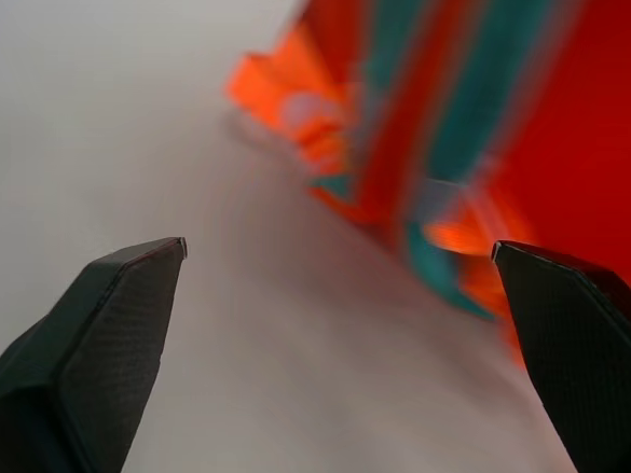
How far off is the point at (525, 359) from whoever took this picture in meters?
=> about 0.088 metres
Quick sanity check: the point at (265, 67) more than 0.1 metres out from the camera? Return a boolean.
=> true
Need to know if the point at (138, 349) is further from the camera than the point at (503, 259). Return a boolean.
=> false
